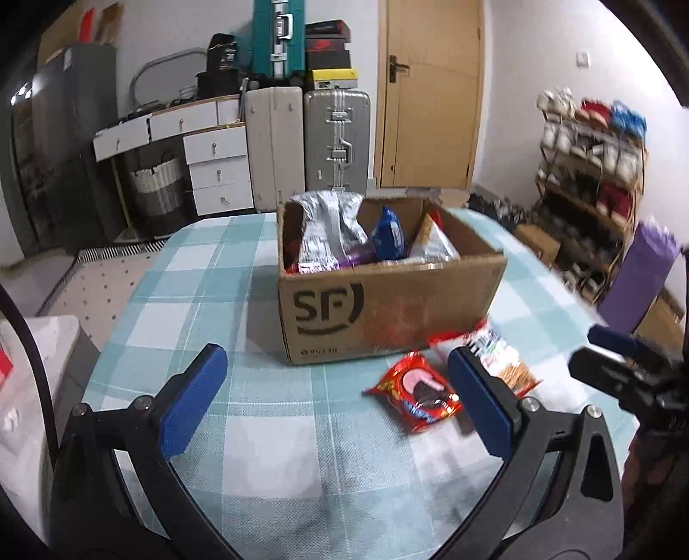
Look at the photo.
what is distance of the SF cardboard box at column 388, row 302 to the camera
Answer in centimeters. 21.6
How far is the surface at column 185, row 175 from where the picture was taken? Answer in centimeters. 150.2
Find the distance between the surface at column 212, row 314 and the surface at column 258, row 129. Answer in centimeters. 136.0
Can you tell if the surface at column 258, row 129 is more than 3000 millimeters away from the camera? No.
